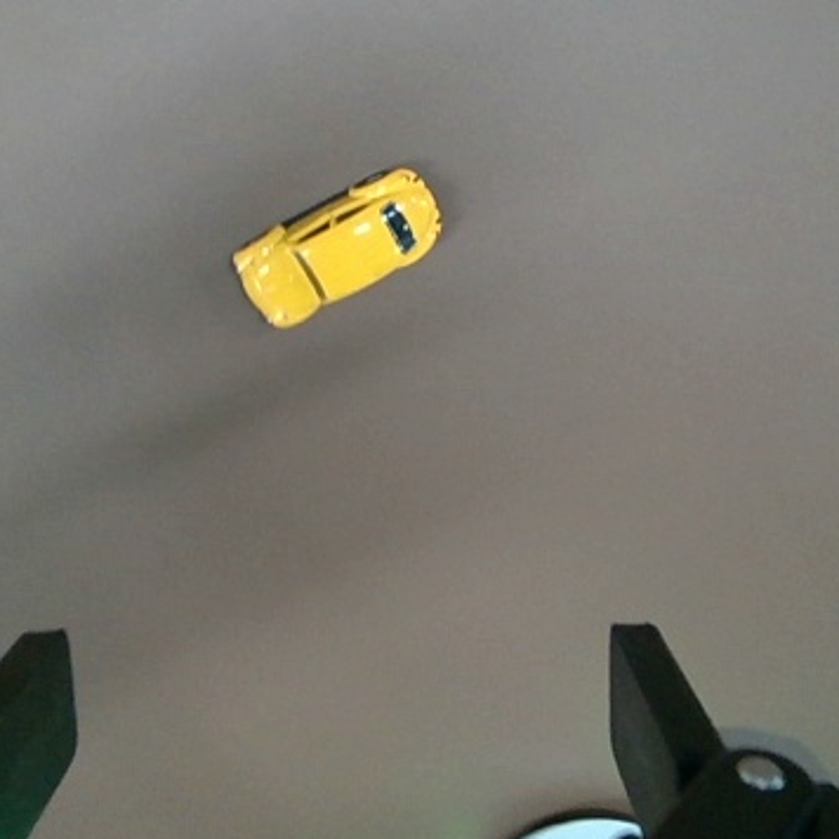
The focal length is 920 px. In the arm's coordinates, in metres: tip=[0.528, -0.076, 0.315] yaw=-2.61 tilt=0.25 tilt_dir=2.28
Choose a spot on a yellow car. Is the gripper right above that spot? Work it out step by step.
Yellow car: at (324, 255)
Where the gripper would land: (348, 216)
Gap right in the picture ≈ -0.013 m
Gap up in the picture ≈ -0.019 m
Picture right, in the arm's axes = (cos(yaw), sin(yaw)) = (cos(-2.61), sin(-2.61)) = (-0.862, -0.507)
Picture up, in the arm's axes = (-sin(yaw), cos(yaw)) = (0.507, -0.862)
Move = gap right × picture right + gap up × picture up = -0.013 × (-0.862, -0.507) + (-0.019) × (0.507, -0.862) = (0.002, 0.023) m
Goal = tip + move = (0.528, -0.076) + (0.002, 0.023) = (0.530, -0.053) m
Distance to move = √(0.002² + 0.023²) = 0.023 m
Lined up (within 0.02 m)? 0.023 ≥ 0.02, so no
